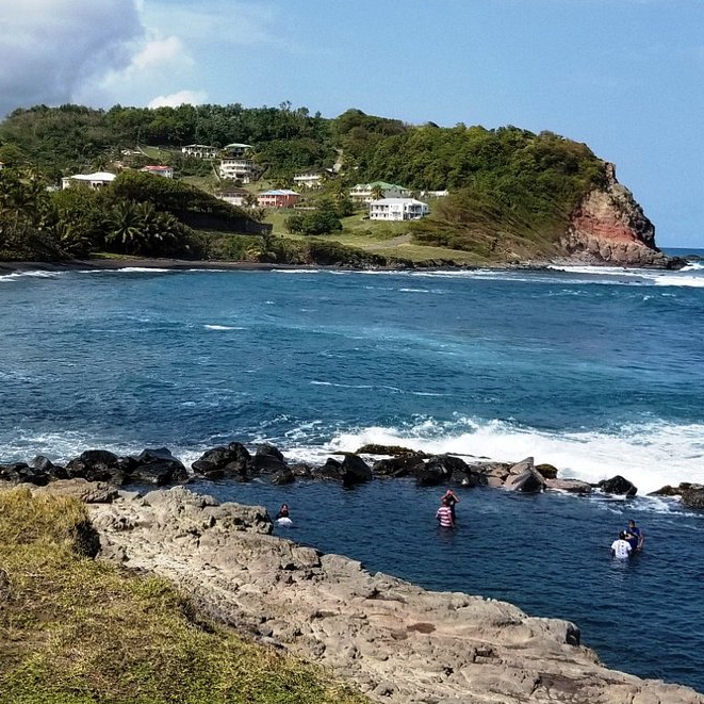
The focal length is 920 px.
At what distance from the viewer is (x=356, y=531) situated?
25586 millimetres

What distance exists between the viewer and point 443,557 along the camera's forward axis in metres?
23.9

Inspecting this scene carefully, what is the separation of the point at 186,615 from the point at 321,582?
4687 millimetres

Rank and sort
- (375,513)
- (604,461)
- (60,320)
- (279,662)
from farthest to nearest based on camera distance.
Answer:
(60,320)
(604,461)
(375,513)
(279,662)

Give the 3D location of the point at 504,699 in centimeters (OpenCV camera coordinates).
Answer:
(229, 526, 1483)

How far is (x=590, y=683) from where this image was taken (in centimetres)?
1574

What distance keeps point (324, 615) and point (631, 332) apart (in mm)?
57340

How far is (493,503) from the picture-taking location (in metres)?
28.8

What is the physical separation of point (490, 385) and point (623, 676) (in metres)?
30.9

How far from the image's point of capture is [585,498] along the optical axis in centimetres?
2957

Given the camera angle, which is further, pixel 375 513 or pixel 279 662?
pixel 375 513

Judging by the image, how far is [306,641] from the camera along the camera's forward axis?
631 inches

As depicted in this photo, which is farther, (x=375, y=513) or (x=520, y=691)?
(x=375, y=513)

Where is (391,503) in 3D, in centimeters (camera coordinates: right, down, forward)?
(114, 450, 2836)

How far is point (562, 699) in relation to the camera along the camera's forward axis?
1507 centimetres

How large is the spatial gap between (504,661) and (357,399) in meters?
26.1

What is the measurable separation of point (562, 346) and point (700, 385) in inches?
494

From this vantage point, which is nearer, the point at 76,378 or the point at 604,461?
the point at 604,461

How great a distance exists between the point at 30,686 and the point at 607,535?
59.2 ft

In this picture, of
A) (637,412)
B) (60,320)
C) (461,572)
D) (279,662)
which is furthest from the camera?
(60,320)

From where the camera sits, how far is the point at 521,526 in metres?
26.7

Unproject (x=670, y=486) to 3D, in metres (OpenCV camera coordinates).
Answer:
(10.13, 4.21, 30.68)

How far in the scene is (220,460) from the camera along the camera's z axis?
99.9 feet
